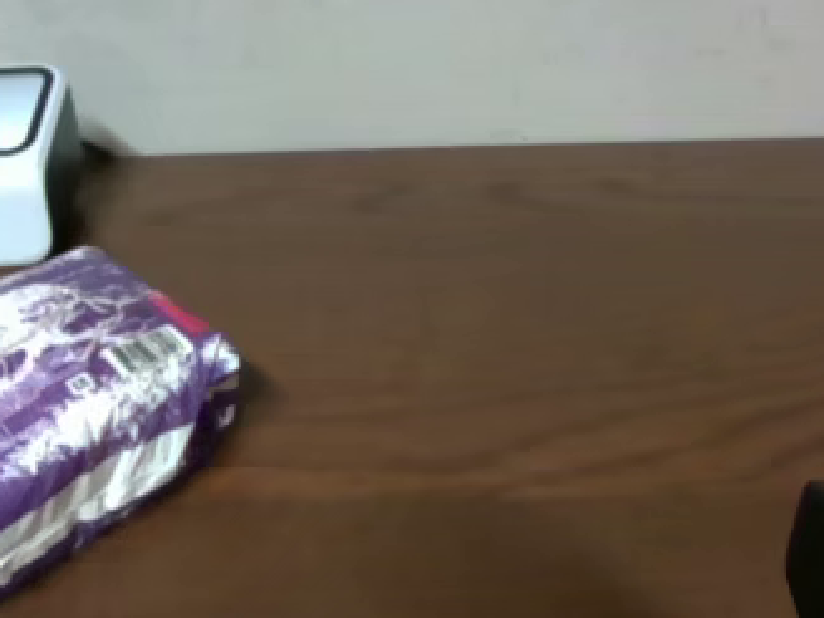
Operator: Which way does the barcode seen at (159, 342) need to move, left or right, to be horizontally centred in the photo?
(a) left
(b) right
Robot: (b)
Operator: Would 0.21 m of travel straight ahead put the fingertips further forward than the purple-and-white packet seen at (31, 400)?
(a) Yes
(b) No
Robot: (a)
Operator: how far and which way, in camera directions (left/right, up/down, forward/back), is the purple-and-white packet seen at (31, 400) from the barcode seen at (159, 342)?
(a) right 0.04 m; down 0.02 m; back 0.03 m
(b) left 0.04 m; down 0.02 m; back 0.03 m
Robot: (b)
